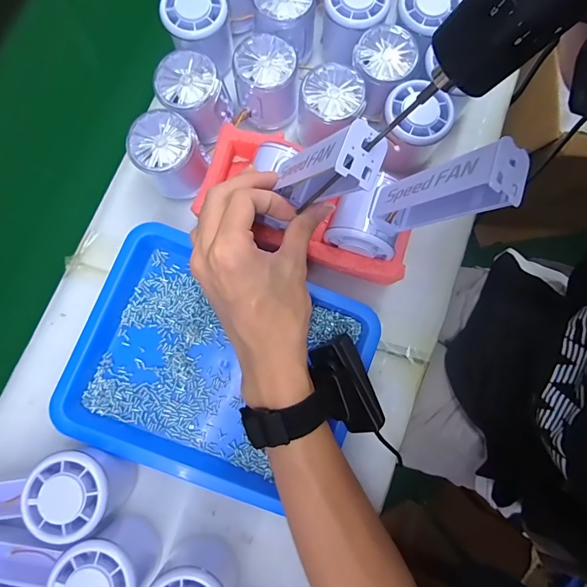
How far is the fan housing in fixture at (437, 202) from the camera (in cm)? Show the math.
Opposite edges: (324, 237), (528, 160)
Actual size ≈ 15.0 cm
Apparent size = √((528 - 324)² + (237 - 160)²) = 218 px
Focal length ≈ 390 px
Distance = focal length · actual size / apparent size = 390 · 15.0 / 218 = 26.8 cm
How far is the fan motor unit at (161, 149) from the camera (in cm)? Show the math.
Opposite edges: (135, 120), (199, 188)
Actual size ≈ 8.3 cm
Apparent size = √((199 - 135)² + (188 - 120)²) = 93 px
Distance = focal length · actual size / apparent size = 390 · 8.3 / 93 = 34.8 cm
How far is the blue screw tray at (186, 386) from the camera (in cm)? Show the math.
Opposite edges: (113, 265), (368, 367)
Actual size ≈ 22.9 cm
Apparent size = √((368 - 113)² + (367 - 265)²) = 275 px
Distance = focal length · actual size / apparent size = 390 · 22.9 / 275 = 32.5 cm
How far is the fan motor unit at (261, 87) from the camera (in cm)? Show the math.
Opposite edges: (264, 33), (264, 130)
Actual size ≈ 8.9 cm
Apparent size = 130 - 33 = 97 px
Distance = focal length · actual size / apparent size = 390 · 8.9 / 97 = 35.8 cm
